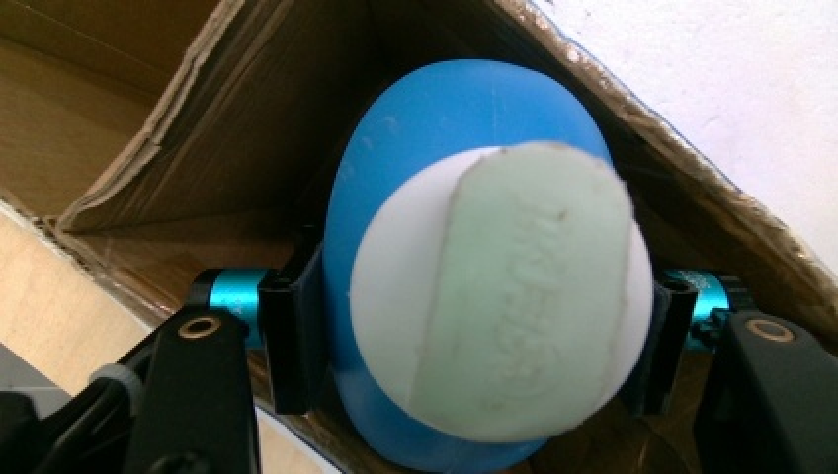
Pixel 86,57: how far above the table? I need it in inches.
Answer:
About 2.8 inches
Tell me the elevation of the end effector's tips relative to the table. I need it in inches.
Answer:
About 5.9 inches
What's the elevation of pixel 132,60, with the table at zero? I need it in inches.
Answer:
About 1.9 inches
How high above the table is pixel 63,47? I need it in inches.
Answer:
About 3.2 inches
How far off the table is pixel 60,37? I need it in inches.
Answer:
About 3.4 inches
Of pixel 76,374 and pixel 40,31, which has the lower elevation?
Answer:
Pixel 76,374
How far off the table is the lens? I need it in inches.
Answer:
About 10.3 inches
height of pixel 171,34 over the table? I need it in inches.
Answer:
About 1.4 inches
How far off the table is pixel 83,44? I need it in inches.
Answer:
About 3.0 inches
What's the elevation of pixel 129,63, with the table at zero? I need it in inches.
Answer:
About 1.9 inches
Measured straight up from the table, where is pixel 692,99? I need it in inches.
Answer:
About 0.0 inches
